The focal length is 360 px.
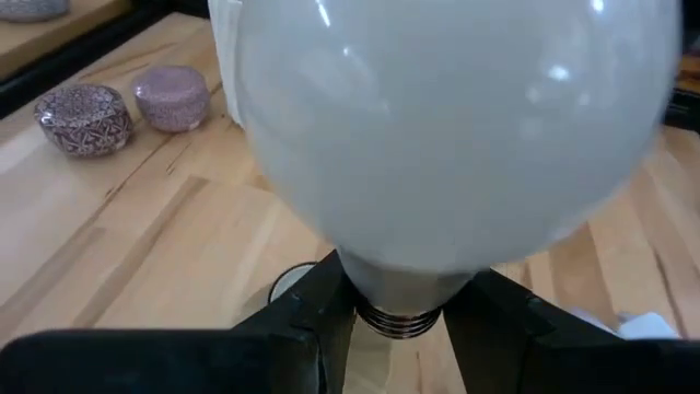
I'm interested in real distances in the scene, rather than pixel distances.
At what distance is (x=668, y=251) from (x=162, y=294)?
1.345ft

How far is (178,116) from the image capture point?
1.024 ft

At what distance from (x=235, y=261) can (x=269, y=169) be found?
0.205 meters

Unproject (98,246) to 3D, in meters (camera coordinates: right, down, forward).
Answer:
(-0.177, 0.032, 0.244)

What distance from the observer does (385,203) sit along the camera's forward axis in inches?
2.14

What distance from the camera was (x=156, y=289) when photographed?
0.753ft

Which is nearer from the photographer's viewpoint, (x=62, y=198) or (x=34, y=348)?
(x=34, y=348)

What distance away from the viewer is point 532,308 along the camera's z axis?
66mm

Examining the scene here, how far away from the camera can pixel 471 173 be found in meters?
0.050

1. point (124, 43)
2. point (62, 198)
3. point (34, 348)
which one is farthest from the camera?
point (124, 43)

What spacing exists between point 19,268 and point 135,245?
6.7 cm

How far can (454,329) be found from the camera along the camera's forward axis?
8.8 centimetres

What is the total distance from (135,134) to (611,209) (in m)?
0.453

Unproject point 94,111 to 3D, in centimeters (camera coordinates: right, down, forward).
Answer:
(-20.5, -7.1, 27.8)

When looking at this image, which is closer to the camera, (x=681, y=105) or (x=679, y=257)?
(x=679, y=257)

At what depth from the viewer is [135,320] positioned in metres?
0.215

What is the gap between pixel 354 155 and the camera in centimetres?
5.3
